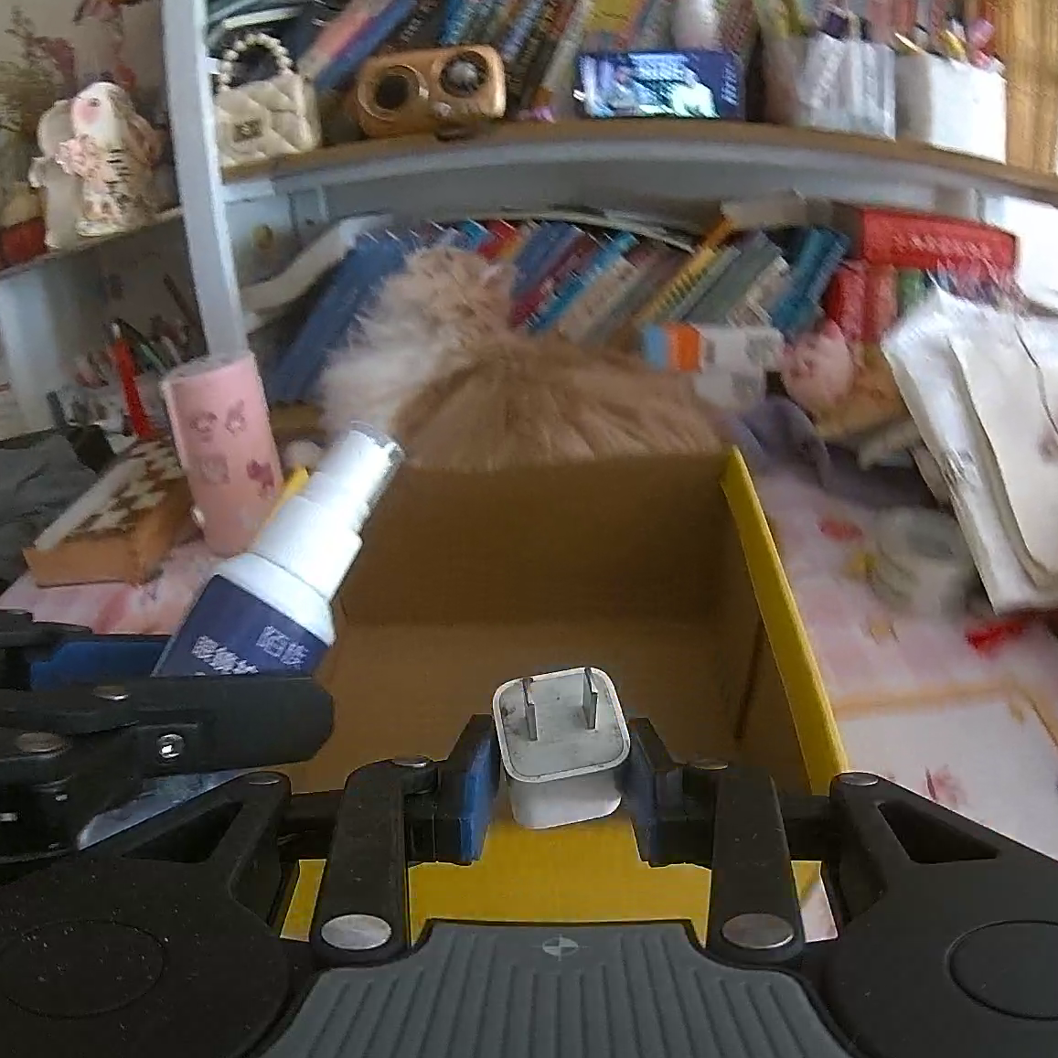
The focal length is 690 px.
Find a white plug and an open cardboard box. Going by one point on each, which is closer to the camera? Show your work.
White plug: pixel (562, 740), depth ~ 12.5 cm
Open cardboard box: pixel (579, 547), depth ~ 38.0 cm
Compare the depths: 12.5 < 38.0
Closer to the camera: white plug
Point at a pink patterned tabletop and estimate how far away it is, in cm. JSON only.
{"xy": [926, 694], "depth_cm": 36.5}
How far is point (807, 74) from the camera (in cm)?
45.2
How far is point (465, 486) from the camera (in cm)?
35.7
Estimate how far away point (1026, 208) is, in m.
0.66
